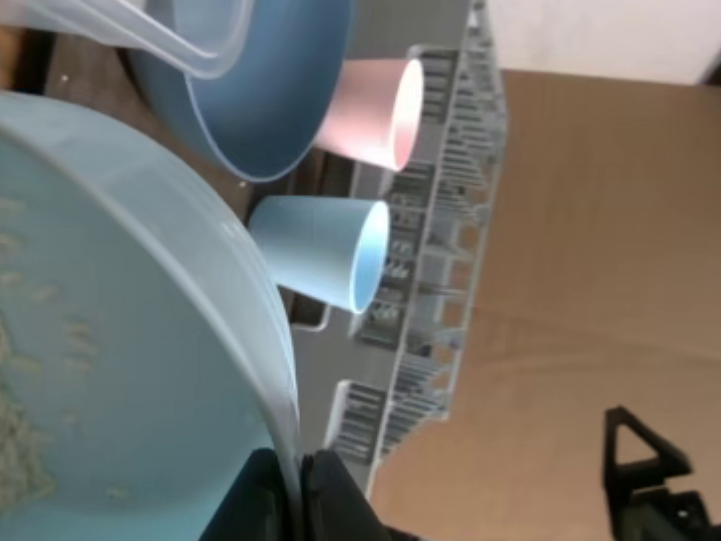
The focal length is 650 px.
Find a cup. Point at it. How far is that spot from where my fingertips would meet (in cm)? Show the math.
Where the fingertips would meet: at (280, 482), depth ~ 9.5 cm
Cup: at (318, 234), depth ~ 41.4 cm
Ahead = object depth - fingertip depth = 41.4 - 9.5 = 31.9 cm
Right of the fingertips ~ 2.1 cm
Down from the fingertips ~ -4.5 cm
Distance = sqrt(ahead**2 + right**2 + down**2) = sqrt(31.9**2 + 2.1**2 + (-4.5)**2) = 32.3 cm
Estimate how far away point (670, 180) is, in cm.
99.7
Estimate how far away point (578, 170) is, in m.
1.05
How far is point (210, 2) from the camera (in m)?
0.19
